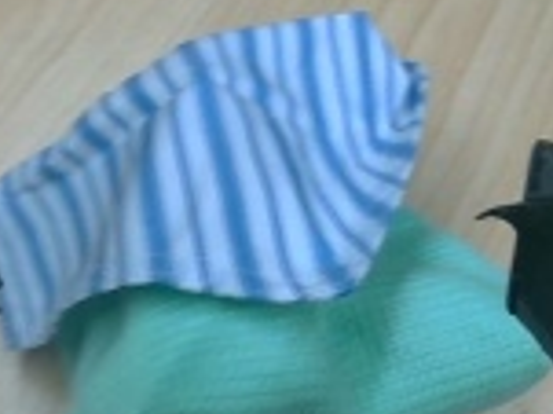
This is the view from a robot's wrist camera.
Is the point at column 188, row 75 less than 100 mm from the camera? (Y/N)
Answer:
N
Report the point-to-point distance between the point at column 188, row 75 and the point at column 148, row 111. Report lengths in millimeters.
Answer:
About 13 mm, straight-line.
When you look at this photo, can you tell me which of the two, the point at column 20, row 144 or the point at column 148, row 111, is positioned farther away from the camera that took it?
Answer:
That would be the point at column 20, row 144.
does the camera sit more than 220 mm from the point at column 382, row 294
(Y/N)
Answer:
N
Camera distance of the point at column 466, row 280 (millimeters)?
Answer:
173 mm, roughly.
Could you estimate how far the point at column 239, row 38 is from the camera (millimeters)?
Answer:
About 189 mm.
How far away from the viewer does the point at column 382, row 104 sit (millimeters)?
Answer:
179 mm or so.
